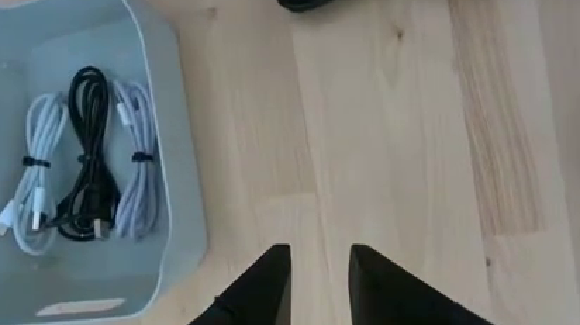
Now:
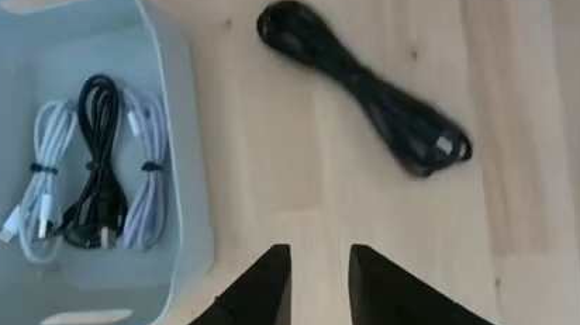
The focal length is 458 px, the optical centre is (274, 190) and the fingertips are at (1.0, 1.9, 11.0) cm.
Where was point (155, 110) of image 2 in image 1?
[143, 100]
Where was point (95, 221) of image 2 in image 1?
[88, 212]
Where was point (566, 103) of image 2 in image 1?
[554, 77]
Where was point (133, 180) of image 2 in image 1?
[124, 171]
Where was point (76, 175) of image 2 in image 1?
[69, 167]
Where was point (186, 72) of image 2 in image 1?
[173, 61]
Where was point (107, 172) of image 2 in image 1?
[99, 164]
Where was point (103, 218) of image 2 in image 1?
[96, 210]
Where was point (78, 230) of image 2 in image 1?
[71, 221]
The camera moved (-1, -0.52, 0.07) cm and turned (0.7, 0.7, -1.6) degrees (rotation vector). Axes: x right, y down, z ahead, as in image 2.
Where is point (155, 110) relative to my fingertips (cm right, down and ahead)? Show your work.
In image 1: (143, 100)
Lens distortion: small
Without the rotation = (143, 100) rotated by (-0.7, -0.7, 1.6) degrees = (140, 102)
Disparity in x = 140 - 155 = -15 px
Pixels from centre = 140 - 274 = -134 px
Depth = (focal length * move right - pixels from centre * move ahead) / disparity = (458 * (-1) - (-134) * 0.07) / (-15) = (-458 - (-9.38)) / (-15) = -448.62 / (-15) = 29.9 cm
Right of the camera = (x - centre x) * depth / focal length = (155 - 274) * 29.9 / 458 = -7.8 cm
Down from the camera = (y - centre y) * depth / focal length = (110 - 190) * 29.9 / 458 = -5.2 cm
From the fingertips = (right, down, depth) - fingertips = (-7.8, -5.2, 29.9) - (1.0, 1.9, 11.0) = (-8.8, -7.1, 18.9) cm
Between the fingers? no
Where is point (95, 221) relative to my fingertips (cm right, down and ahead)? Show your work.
In image 1: (88, 212)
Lens distortion: small
Without the rotation = (88, 212) rotated by (-0.7, -0.7, 1.6) degrees = (81, 212)
Disparity in x = 81 - 95 = -14 px
Pixels from centre = 81 - 274 = -193 px
Depth = (focal length * move right - pixels from centre * move ahead) / disparity = (458 * (-1) - (-193) * 0.07) / (-14) = (-458 - (-13.51)) / (-14) = -444.49 / (-14) = 31.7 cm
Right of the camera = (x - centre x) * depth / focal length = (95 - 274) * 31.7 / 458 = -12.4 cm
Down from the camera = (y - centre y) * depth / focal length = (221 - 190) * 31.7 / 458 = 2.1 cm
From the fingertips = (right, down, depth) - fingertips = (-12.4, 2.1, 31.7) - (1.0, 1.9, 11.0) = (-13.4, 0.2, 20.7) cm
Between the fingers? no
